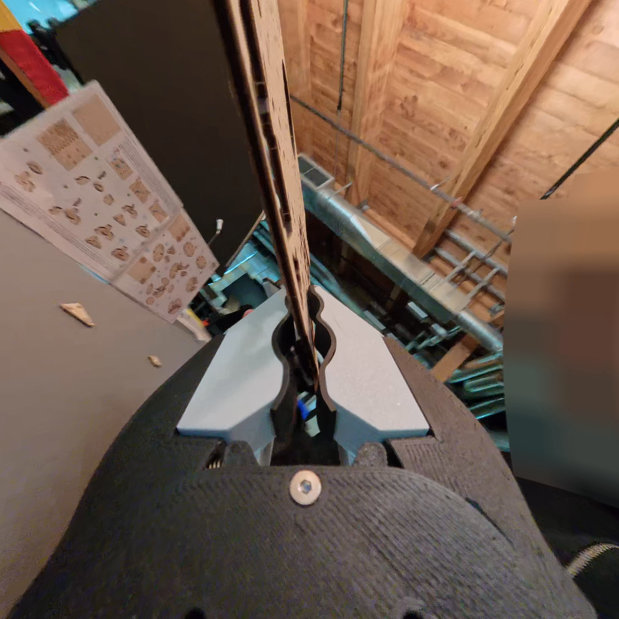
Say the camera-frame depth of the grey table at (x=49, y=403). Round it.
15 centimeters
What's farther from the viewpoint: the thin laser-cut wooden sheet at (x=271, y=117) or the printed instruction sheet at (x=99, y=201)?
the printed instruction sheet
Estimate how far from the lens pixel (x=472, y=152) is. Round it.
210 centimeters
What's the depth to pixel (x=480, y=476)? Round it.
6 centimeters
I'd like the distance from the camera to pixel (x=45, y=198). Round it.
29 centimeters
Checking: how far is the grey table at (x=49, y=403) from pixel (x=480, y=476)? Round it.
20 centimeters
